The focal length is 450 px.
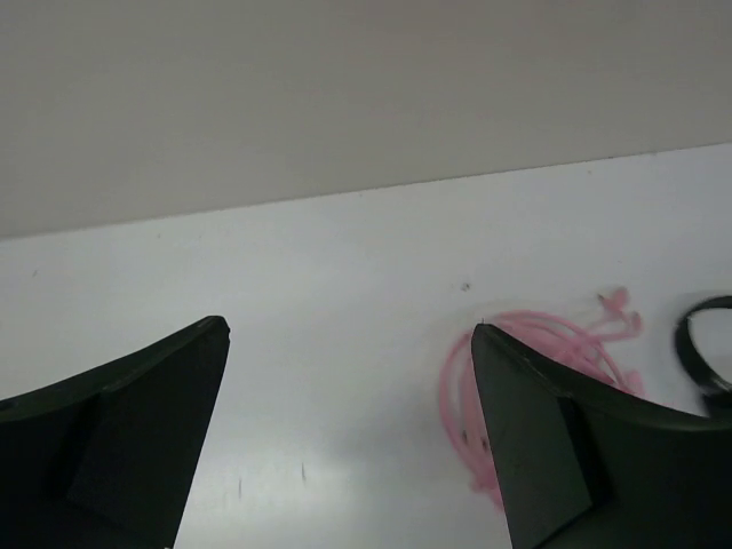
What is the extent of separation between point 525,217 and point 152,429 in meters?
0.511

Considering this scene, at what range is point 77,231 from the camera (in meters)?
0.543

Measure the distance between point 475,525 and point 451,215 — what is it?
1.090 feet

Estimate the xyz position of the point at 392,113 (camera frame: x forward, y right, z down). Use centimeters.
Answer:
(42.8, 2.6, -15.7)

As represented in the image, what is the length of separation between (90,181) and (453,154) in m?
0.387

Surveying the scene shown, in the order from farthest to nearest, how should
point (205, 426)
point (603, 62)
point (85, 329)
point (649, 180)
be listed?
point (649, 180) > point (85, 329) > point (603, 62) > point (205, 426)

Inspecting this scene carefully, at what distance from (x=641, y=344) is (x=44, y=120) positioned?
0.612 metres

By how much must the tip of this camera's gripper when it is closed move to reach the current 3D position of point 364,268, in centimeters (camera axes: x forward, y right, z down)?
(37.0, 0.4, -2.9)

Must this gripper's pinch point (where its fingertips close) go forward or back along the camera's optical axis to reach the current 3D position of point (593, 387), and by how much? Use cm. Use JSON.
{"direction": "back", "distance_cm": 6.1}

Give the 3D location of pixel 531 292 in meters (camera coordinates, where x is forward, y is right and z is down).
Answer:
(0.505, 0.186, 0.015)

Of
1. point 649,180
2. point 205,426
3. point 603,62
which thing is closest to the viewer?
point 205,426

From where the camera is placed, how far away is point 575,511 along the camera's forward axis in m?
0.075

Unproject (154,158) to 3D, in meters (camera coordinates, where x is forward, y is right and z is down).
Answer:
(0.438, -0.207, -0.118)

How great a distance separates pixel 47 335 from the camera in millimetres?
499

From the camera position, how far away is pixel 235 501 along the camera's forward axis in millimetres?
436

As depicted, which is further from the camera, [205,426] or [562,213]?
[562,213]

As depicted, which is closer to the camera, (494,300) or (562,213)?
(494,300)

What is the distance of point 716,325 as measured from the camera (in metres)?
0.484

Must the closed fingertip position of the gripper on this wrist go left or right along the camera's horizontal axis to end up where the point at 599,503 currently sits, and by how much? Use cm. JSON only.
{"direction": "right", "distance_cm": 4.2}

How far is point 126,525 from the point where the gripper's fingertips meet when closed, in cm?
8.0

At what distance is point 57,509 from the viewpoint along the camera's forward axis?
7.1cm

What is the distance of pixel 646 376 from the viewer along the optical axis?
18.48 inches

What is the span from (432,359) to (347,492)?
158mm

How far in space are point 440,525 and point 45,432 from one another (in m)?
0.433

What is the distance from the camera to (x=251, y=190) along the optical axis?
51.7 cm

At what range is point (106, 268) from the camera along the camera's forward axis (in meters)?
0.527

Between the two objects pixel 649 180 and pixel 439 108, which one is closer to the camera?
pixel 439 108
